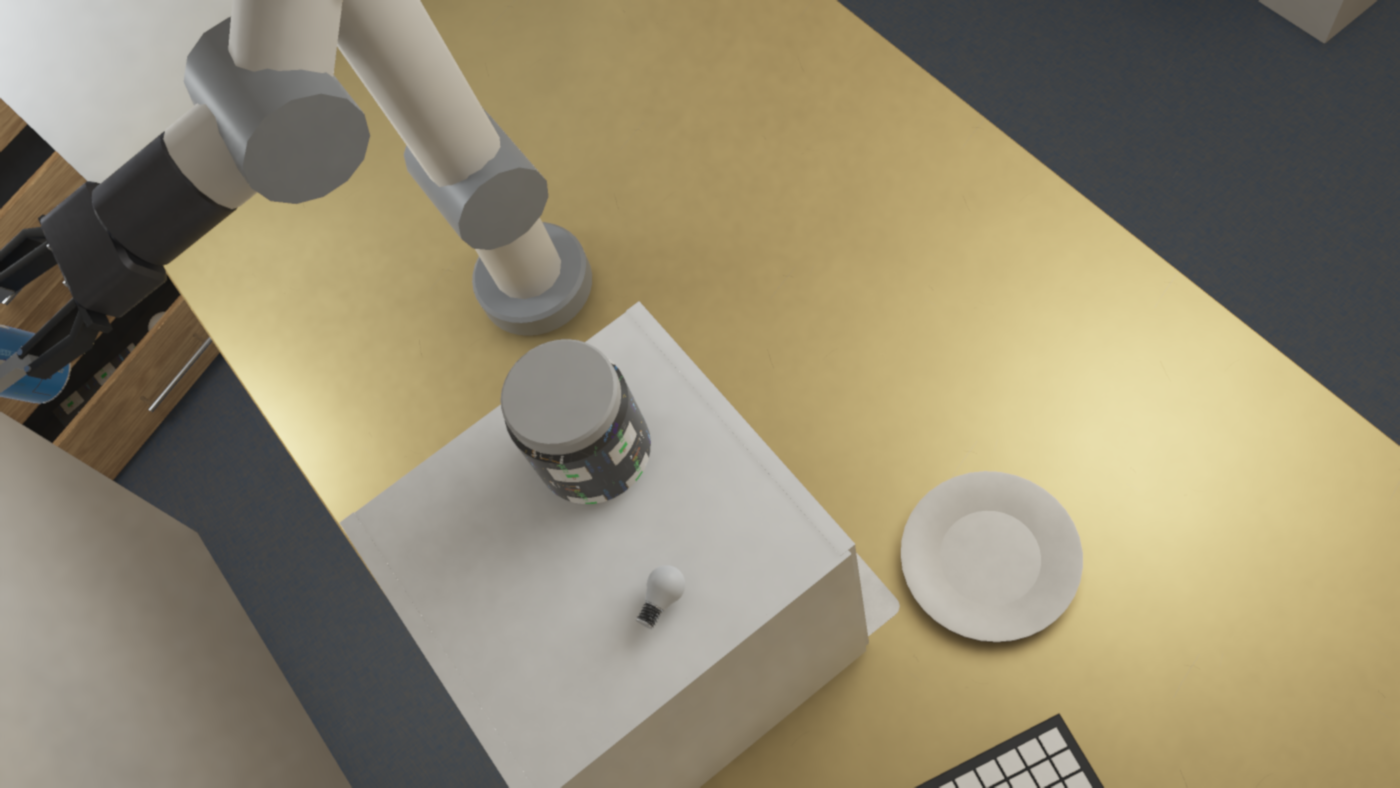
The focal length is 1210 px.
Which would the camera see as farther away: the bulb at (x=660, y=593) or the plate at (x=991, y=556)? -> The plate
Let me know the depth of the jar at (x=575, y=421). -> ~76.4 cm
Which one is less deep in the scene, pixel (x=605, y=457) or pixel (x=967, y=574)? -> Pixel (x=605, y=457)
